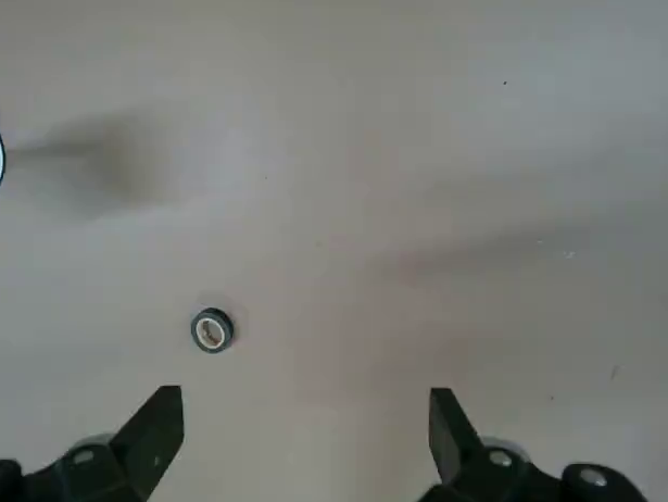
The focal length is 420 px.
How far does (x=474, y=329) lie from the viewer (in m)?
0.537

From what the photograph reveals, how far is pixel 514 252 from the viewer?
519 mm

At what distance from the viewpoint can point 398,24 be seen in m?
0.474

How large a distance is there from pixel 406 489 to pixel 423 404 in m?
0.132

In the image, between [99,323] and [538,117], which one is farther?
[99,323]

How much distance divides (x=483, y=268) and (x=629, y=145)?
21.9 cm

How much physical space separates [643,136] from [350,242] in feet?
1.194

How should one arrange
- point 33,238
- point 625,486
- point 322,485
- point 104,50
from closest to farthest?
point 625,486 < point 104,50 < point 33,238 < point 322,485

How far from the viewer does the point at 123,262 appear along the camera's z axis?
20.89 inches

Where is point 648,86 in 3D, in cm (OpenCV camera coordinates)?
(35.9, -18.7, 48.1)

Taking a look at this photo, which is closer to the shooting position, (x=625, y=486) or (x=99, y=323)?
(x=625, y=486)

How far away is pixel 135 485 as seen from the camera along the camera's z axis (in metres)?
0.109

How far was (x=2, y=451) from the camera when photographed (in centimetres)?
58.2

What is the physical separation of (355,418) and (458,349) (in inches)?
6.54

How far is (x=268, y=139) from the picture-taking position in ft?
1.640

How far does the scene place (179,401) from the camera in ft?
0.458

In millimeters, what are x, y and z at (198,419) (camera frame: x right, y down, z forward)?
(-185, 231, 567)

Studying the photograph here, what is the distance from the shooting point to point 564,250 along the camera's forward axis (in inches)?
20.35

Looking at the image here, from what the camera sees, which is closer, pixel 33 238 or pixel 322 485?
pixel 33 238

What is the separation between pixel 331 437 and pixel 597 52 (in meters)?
0.571

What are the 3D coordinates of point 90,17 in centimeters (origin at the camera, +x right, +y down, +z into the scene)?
(-27.8, -26.6, 47.8)

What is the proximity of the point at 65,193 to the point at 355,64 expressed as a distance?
1.266 feet

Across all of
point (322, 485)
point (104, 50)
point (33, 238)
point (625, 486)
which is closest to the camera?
point (625, 486)
